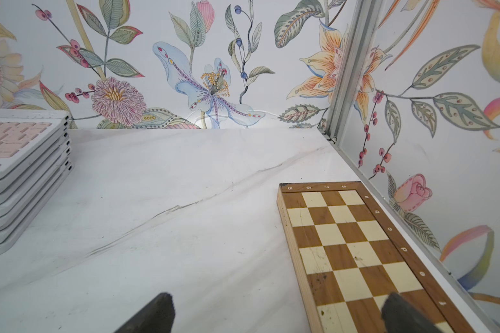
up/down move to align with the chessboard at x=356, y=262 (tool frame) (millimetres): down by 67
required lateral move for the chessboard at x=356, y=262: right
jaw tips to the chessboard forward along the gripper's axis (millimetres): 93
